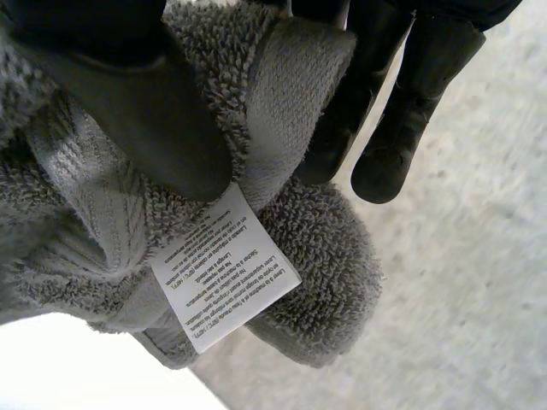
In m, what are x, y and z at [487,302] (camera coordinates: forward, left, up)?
(0.537, -0.350, -0.162)

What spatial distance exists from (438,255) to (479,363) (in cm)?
17.3

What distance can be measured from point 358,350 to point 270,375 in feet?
0.545

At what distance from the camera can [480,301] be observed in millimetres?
541

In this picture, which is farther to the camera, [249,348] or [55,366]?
[249,348]

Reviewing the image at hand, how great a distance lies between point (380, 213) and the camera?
0.624 metres

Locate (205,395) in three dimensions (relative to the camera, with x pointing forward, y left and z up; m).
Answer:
(0.610, 0.119, -0.352)

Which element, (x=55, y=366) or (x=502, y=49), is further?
(x=502, y=49)

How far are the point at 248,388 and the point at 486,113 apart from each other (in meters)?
0.666

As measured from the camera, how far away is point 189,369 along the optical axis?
652mm

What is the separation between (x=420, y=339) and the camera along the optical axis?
55.2 cm

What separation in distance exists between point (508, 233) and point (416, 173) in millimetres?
176

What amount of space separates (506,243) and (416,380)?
10.60 inches

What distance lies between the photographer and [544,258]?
0.530 meters

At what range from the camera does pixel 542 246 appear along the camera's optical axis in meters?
0.535

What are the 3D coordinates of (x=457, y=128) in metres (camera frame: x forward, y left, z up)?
(0.618, -0.346, 0.136)

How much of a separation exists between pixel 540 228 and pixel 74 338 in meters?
0.768

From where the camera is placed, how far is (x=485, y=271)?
0.550 metres

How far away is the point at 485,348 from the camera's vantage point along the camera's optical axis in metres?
0.523

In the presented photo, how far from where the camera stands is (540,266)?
529 millimetres
